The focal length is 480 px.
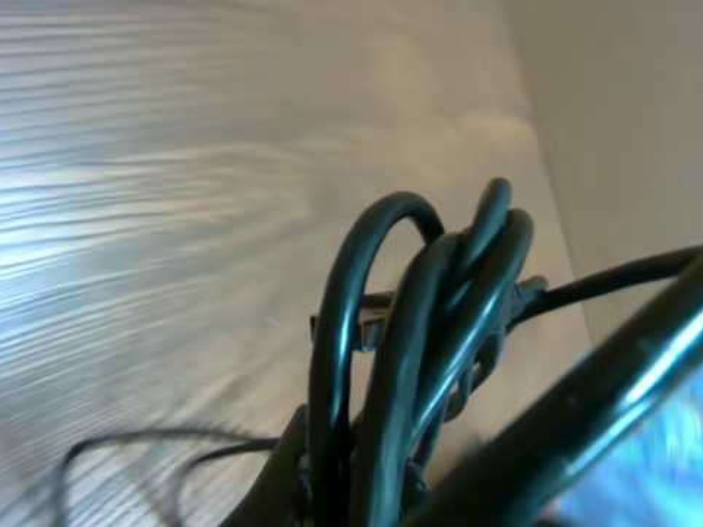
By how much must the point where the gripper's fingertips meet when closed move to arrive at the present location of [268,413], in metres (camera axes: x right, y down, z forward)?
(-0.062, 0.080, 0.266)

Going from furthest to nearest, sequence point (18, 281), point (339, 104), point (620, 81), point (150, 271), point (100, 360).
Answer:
point (620, 81) → point (339, 104) → point (150, 271) → point (100, 360) → point (18, 281)

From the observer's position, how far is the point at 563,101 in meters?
0.76

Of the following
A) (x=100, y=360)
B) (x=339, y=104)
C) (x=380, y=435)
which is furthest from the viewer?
(x=339, y=104)

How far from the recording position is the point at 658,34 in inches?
25.96

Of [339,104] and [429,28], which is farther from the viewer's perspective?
[429,28]

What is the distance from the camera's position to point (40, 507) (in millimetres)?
253

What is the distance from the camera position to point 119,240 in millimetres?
303

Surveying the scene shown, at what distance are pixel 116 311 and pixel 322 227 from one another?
0.19 metres

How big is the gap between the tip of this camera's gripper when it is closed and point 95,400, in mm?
243

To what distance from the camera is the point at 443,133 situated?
59.2 centimetres

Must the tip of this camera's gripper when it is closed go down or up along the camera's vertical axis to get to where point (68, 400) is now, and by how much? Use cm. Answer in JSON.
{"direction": "down", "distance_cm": 4.4}

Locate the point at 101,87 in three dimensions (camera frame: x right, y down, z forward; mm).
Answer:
(-163, -115, 309)

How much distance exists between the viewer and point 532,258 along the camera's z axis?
0.72 meters

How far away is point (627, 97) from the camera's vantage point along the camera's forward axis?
0.70m

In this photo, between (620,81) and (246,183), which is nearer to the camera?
(246,183)

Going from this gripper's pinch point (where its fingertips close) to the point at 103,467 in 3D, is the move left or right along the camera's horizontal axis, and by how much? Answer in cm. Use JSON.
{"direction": "left", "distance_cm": 14.5}

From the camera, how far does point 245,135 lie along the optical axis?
38.3 centimetres

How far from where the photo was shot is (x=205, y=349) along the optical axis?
0.33m

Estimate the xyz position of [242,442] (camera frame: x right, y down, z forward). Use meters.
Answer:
(-0.079, 0.129, 0.342)

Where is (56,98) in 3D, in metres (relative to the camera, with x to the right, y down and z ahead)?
(-0.181, -0.101, 0.289)

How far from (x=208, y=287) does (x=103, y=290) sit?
7.1 centimetres

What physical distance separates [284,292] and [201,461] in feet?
0.45

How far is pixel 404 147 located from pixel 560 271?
1.337 ft

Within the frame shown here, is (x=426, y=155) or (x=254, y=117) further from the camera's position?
(x=426, y=155)

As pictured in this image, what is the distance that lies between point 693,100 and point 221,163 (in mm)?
659

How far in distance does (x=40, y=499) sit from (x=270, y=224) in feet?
0.76
